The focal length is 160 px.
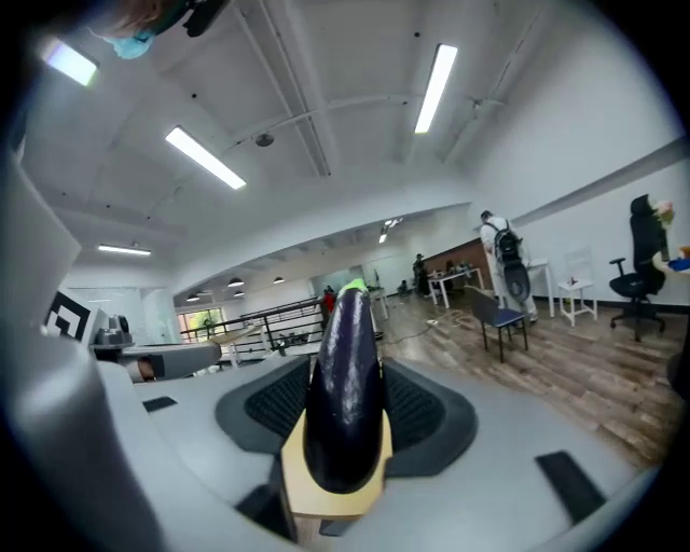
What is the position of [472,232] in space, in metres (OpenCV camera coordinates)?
(2.945, -1.090, 3.233)

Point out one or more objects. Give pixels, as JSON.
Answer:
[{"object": "eggplant", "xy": [346, 399]}]

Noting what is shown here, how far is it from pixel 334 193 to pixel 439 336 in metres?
3.204

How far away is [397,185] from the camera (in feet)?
9.478

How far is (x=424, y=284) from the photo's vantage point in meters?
5.686

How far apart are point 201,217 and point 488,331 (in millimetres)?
6456

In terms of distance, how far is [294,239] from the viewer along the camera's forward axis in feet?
10.098

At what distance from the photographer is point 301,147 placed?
2288mm

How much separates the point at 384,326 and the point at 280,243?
2.913 meters

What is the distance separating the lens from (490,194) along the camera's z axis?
7.509ft

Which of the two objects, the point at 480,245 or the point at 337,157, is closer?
the point at 337,157

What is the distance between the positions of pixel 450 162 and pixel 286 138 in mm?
3319

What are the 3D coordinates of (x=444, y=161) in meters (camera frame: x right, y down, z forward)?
(2.032, -2.477, 2.699)

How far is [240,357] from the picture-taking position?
322.4cm

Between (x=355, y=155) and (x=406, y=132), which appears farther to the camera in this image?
(x=355, y=155)

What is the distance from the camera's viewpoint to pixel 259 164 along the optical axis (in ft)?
7.833

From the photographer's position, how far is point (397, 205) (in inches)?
113.19
